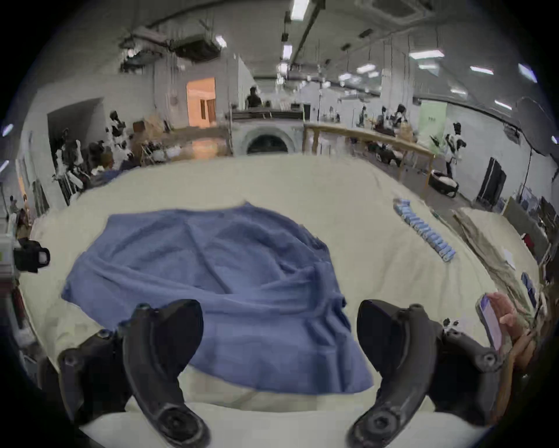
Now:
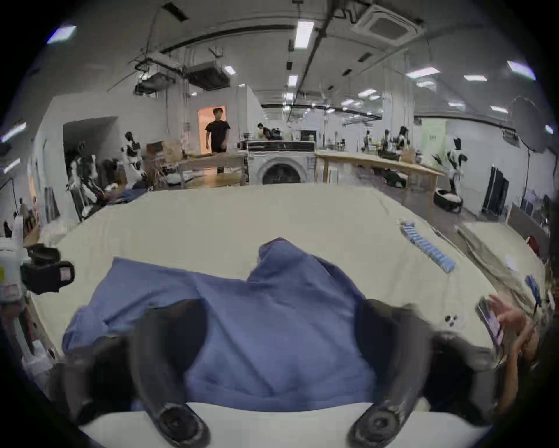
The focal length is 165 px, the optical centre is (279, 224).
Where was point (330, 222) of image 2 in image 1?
[313, 194]
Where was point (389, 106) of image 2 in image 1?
[388, 83]
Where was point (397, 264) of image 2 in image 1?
[389, 248]
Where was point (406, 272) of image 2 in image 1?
[400, 259]
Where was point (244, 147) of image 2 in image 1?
[229, 118]
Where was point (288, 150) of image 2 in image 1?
[274, 120]
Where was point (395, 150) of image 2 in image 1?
[391, 127]
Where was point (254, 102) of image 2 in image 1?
[245, 75]
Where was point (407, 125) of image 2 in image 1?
[406, 104]
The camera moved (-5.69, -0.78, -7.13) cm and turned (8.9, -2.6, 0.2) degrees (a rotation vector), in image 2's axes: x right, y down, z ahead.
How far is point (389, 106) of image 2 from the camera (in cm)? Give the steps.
In image 1: (388, 83)
Lens distortion: too large to triangulate
Estimated depth: about 415.2 cm
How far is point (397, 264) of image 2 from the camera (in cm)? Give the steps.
In image 1: (389, 248)
Lens distortion: too large to triangulate
Estimated depth: about 36.2 cm
